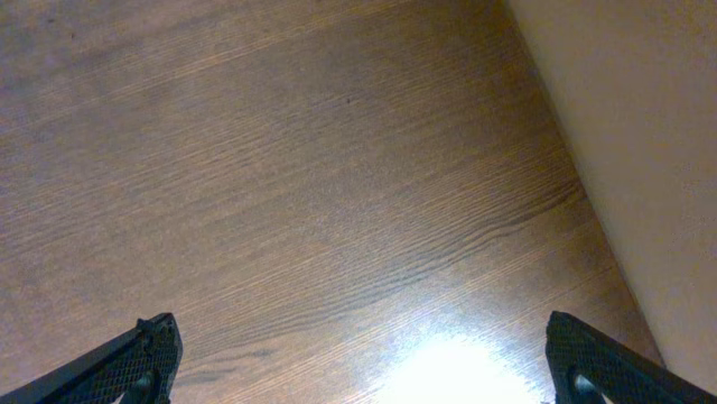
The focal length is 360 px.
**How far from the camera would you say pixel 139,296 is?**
32.4cm

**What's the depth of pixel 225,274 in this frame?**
33.7cm

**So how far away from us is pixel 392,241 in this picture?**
36.3cm

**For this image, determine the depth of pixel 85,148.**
32.9cm

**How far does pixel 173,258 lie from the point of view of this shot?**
33.2cm

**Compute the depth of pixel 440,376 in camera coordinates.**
35.7cm

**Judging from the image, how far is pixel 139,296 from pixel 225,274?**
7.7cm

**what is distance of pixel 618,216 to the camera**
37.2cm

